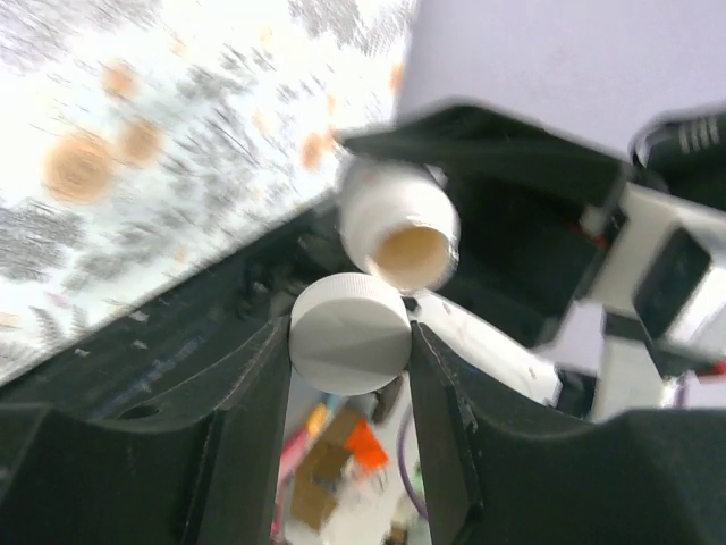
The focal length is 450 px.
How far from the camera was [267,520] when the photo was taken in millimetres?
110

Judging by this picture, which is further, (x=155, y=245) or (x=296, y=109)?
(x=296, y=109)

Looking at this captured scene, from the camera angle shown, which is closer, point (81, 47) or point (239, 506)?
point (239, 506)

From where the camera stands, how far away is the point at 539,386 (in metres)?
0.469

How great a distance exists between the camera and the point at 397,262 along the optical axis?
179mm

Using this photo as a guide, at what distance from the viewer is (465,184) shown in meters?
0.250

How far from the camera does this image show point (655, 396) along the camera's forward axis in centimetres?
36.9

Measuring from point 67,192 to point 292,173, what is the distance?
9.34 inches

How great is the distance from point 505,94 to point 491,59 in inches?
1.97

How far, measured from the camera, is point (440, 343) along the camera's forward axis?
0.381 ft

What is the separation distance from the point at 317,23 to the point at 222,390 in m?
0.398

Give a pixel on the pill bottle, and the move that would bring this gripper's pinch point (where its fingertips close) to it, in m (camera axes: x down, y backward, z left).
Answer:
(397, 221), offset (-0.038, -0.017, -0.018)

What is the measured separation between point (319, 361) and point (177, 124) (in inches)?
9.05

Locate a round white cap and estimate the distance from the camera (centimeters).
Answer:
[349,335], 13.3 centimeters

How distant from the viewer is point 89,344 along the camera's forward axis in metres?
0.300

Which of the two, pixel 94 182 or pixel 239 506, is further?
pixel 94 182

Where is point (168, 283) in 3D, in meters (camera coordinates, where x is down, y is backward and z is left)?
(0.005, -0.346, 0.145)

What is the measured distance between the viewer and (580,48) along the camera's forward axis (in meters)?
0.551

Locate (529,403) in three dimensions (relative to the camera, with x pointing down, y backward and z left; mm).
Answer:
(23, -80, -32)
